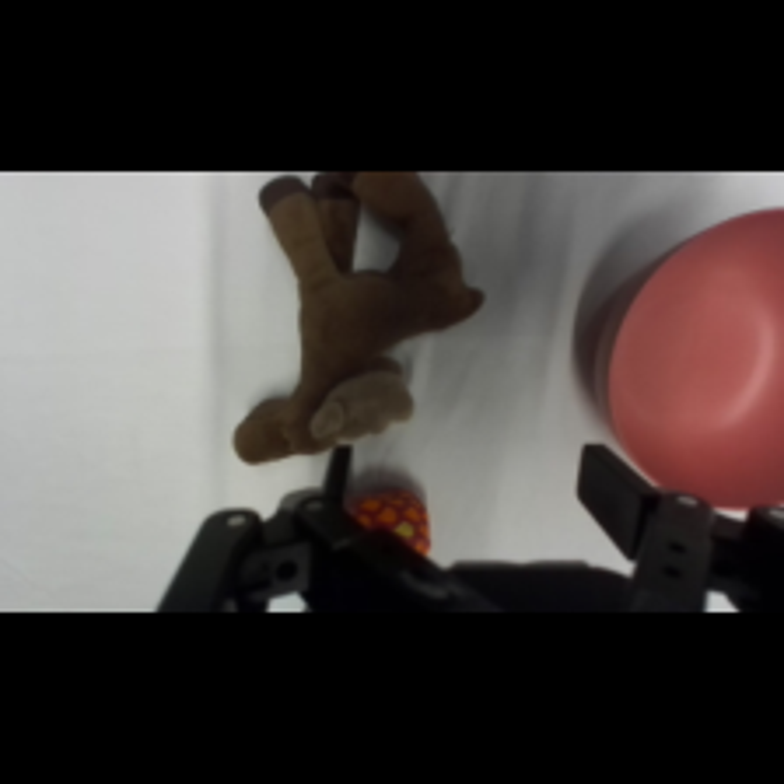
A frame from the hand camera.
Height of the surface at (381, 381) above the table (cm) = 5.3
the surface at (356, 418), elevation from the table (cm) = 5.6
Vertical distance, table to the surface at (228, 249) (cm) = 0.0
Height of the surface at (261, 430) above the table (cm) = 4.3
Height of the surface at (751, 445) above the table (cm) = 1.7
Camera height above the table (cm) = 30.0
